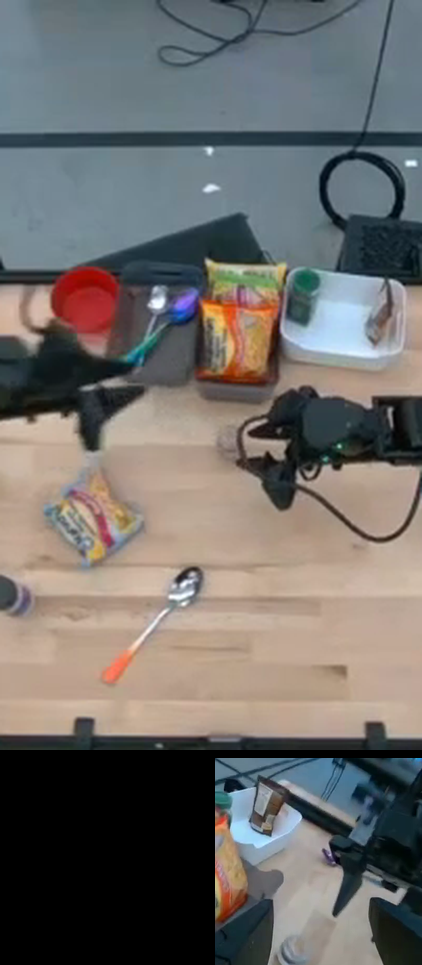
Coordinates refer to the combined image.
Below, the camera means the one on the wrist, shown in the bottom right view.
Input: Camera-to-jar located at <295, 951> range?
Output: That's 12 inches.
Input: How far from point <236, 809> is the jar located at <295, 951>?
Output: The distance is about 14 inches.
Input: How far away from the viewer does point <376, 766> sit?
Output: Somewhere near 39 inches.
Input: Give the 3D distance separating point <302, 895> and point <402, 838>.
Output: 10 inches or so.
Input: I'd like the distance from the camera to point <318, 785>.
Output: About 125 inches.
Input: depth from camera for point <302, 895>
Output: Approximately 18 inches.
